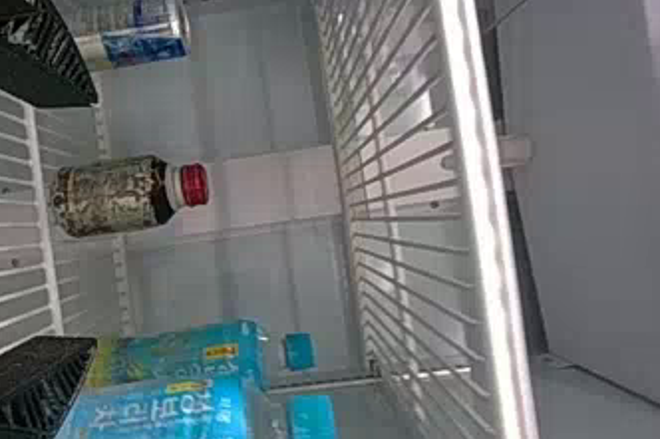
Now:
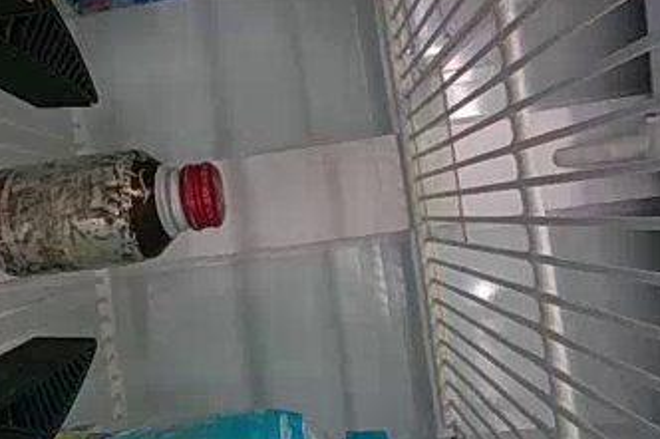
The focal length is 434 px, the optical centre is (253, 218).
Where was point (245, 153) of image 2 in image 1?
[225, 158]
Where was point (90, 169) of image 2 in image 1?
[125, 167]
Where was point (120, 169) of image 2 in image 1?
[143, 167]
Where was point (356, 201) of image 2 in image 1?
[304, 192]
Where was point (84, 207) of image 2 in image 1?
[122, 190]
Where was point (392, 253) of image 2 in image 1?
[330, 230]
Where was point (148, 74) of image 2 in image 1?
[153, 98]
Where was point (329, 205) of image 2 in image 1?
[284, 195]
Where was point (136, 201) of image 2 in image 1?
[153, 186]
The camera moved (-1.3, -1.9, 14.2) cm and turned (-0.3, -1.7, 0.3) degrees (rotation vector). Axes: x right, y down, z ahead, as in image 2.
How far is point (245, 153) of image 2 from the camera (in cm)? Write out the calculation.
Match in image 1: (225, 158)
Lens distortion: small
With the camera's turn undone = (225, 158) rotated by (0.3, 1.7, -0.3) degrees = (238, 156)
Disparity in x = 238 - 245 = -7 px, too small to triangulate
Depth by eye ≈ 38.9 cm
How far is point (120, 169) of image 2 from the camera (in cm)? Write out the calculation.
Match in image 1: (143, 167)
Lens distortion: small
With the camera's turn undone = (143, 167) rotated by (0.3, 1.7, -0.3) degrees = (156, 166)
Disparity in x = 156 - 120 = 36 px
Pixels from centre = 156 - 253 = -97 px
Depth = (focal length · move right - pixels from centre · move ahead) / disparity = (434 · (-1.3) - (-97) · 14.2) / 36 = (-564.2 - (-1377.4)) / 36 = 813.2 / 36 = 22.6 cm
